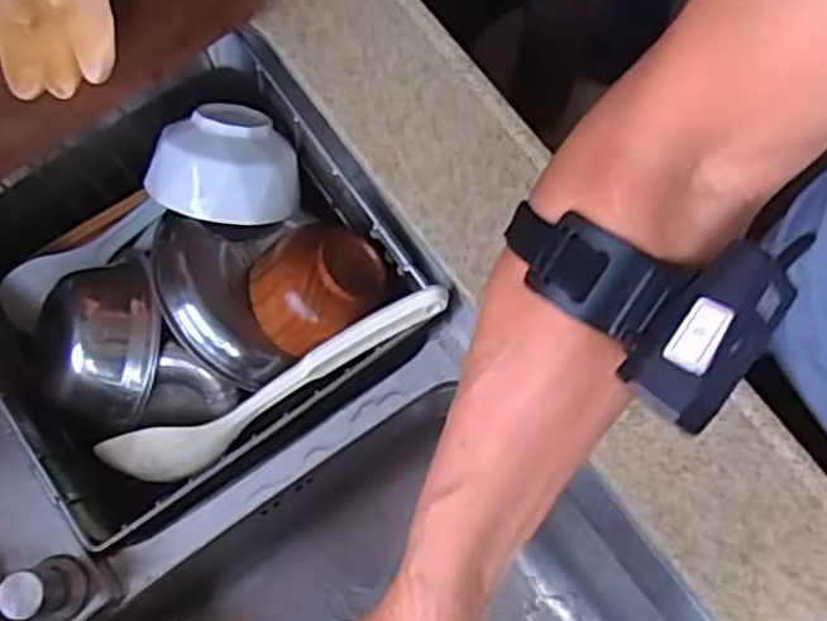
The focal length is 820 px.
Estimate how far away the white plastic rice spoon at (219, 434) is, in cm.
60.1
